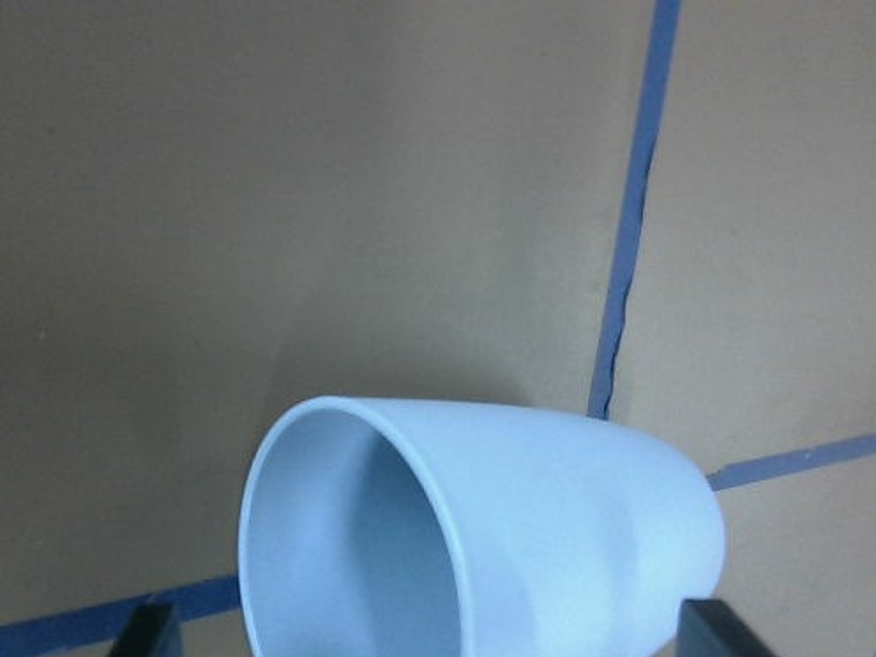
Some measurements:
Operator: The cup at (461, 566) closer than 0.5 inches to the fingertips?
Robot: nope
